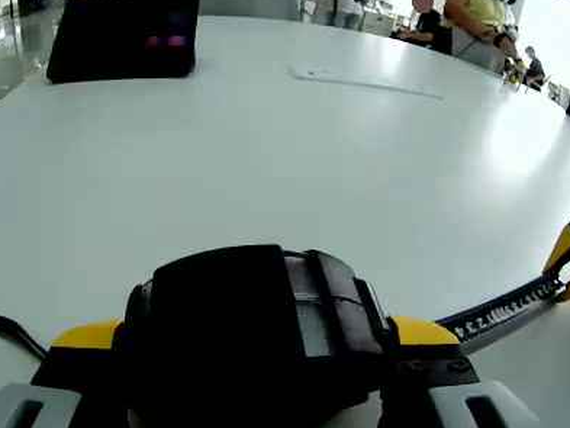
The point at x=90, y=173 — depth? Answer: 21.0 cm
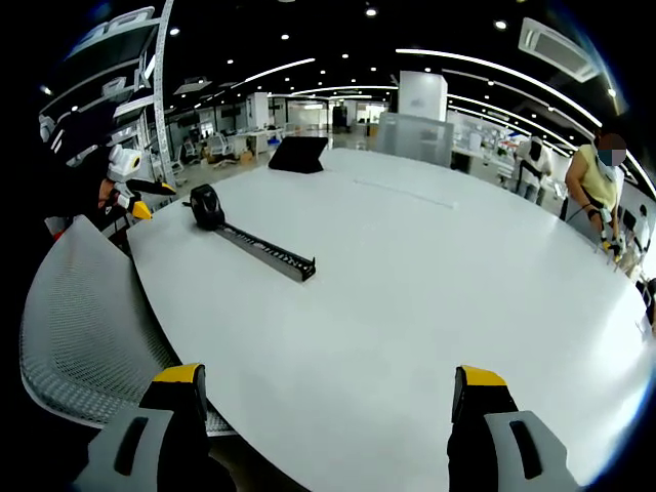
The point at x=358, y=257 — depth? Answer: 30.1 cm
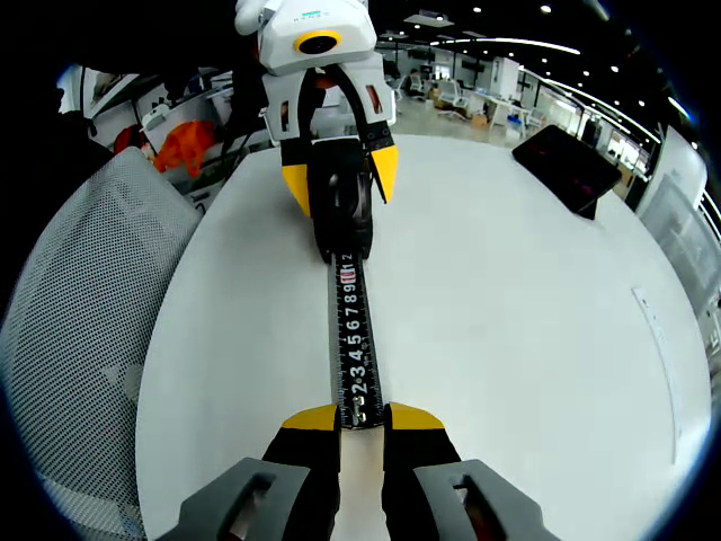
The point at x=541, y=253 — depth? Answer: 20.2 cm
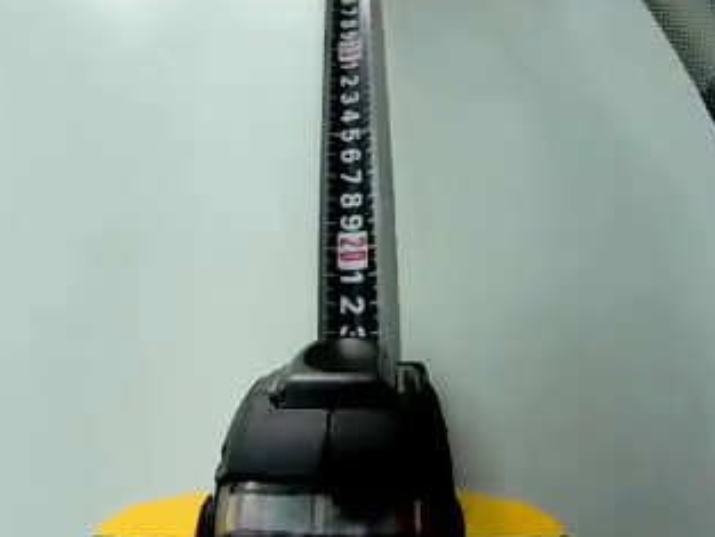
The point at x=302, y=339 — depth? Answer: 17.6 cm
